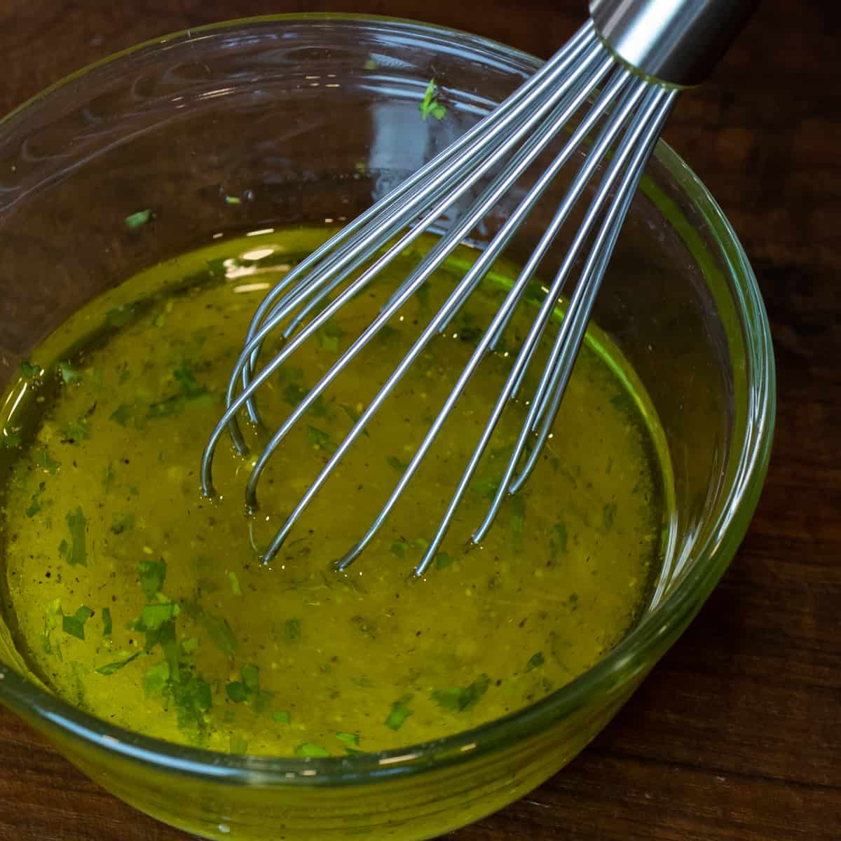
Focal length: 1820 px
please estimate depth for the whisk wire at x=451, y=302
Answer: 13.6 in
The chopped parsley flake at x=76, y=539, length end to end?
Answer: 0.5 in
What's the depth of the chopped parsley flake at x=76, y=539 in this frame?
Answer: 15.7 in
